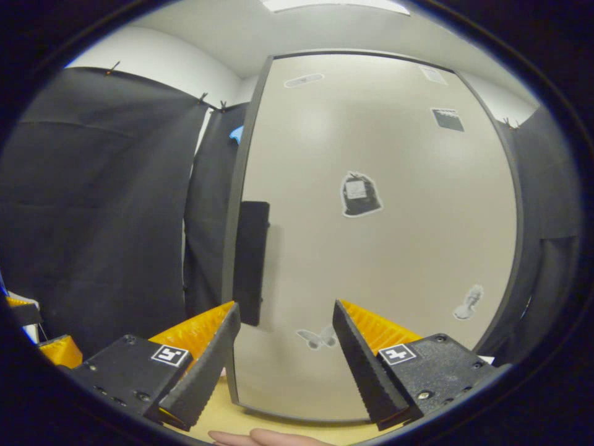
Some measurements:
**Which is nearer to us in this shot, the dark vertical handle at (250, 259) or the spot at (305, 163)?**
dark vertical handle at (250, 259)

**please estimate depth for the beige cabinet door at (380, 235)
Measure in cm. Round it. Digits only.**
18

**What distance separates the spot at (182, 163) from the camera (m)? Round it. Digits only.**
0.76

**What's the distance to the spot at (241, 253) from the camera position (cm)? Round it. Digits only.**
18

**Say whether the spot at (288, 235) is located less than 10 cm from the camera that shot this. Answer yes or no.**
no

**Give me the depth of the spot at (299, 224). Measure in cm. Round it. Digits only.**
21

